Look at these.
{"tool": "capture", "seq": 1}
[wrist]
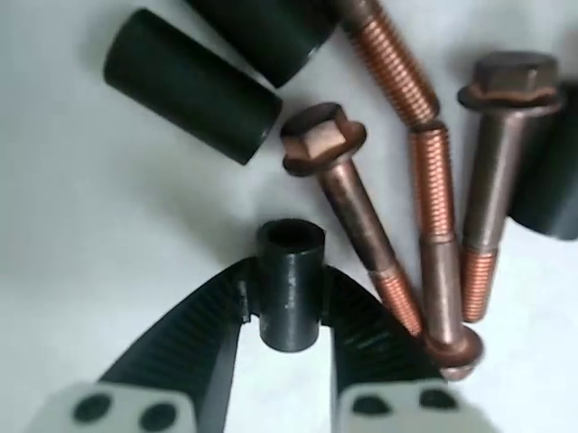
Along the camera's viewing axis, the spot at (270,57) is 9.2 centimetres out.
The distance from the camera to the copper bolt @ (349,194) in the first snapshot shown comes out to 10.8 centimetres.
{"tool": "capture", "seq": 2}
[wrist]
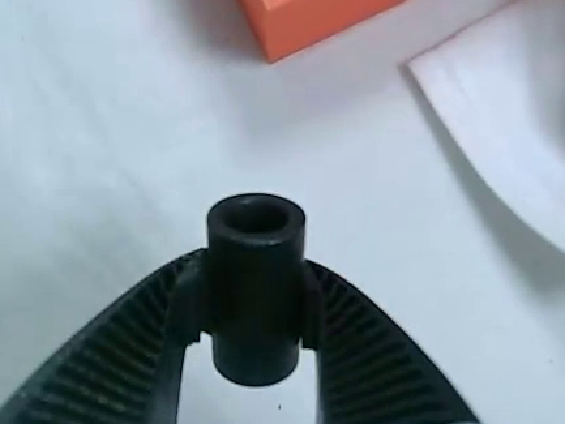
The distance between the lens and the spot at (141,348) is 10.1 centimetres.
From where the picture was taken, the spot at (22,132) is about 19.3 centimetres away.
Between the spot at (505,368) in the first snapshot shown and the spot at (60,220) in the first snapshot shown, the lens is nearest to the spot at (60,220) in the first snapshot shown.
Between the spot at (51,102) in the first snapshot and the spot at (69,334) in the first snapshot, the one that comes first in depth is the spot at (51,102) in the first snapshot.
